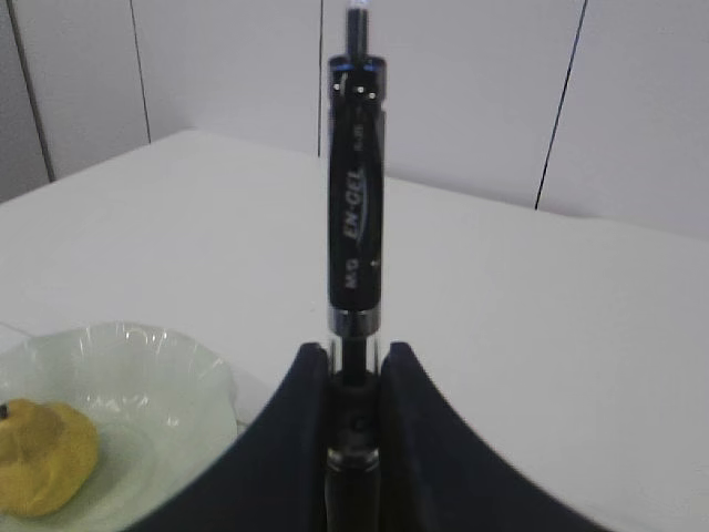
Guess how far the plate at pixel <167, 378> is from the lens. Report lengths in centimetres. 46.6
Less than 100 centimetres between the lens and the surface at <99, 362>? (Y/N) Y.
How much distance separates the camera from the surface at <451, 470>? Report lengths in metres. 0.072
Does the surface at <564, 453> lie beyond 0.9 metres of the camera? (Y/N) N.
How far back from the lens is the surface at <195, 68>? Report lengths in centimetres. 108.5
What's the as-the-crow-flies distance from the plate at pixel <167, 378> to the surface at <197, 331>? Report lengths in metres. 0.105
